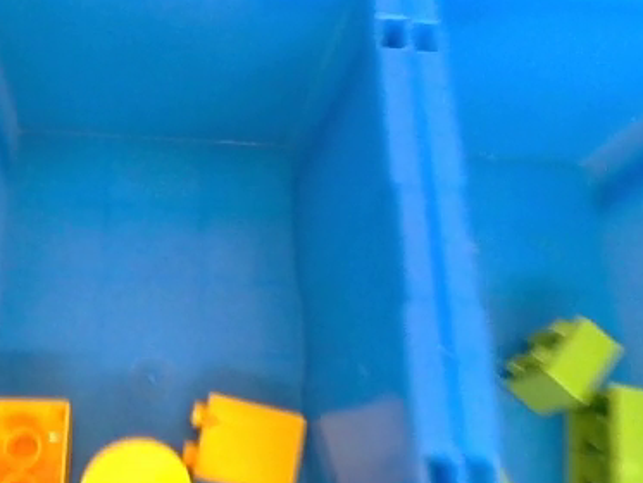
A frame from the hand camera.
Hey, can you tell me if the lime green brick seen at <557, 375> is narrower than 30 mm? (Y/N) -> N
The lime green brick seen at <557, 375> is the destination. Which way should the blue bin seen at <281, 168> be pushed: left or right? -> right
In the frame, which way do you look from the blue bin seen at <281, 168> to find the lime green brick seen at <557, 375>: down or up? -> down
